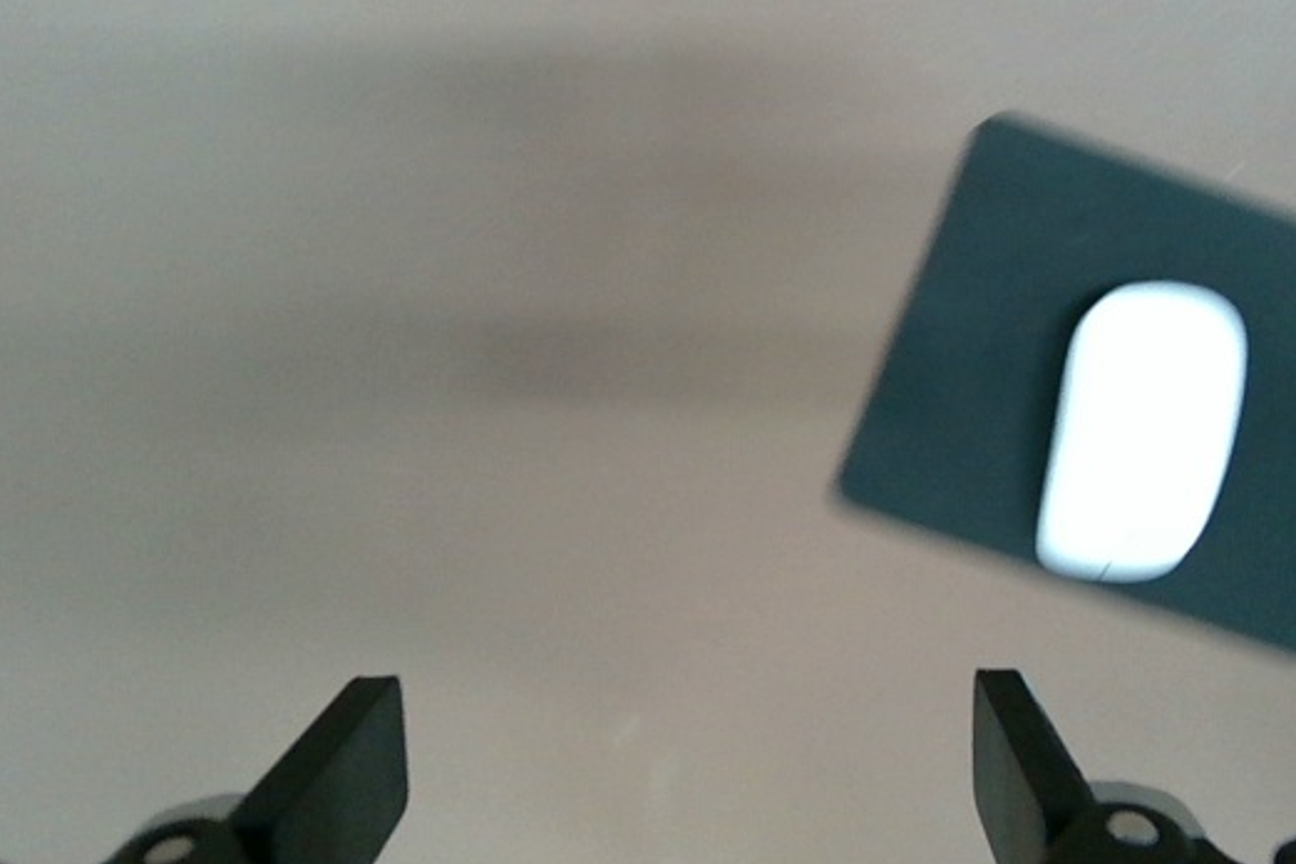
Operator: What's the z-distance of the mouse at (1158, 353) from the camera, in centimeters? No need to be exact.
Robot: 32 centimeters, roughly.
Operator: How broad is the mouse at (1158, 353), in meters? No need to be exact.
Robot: I'd put it at 0.06 meters.
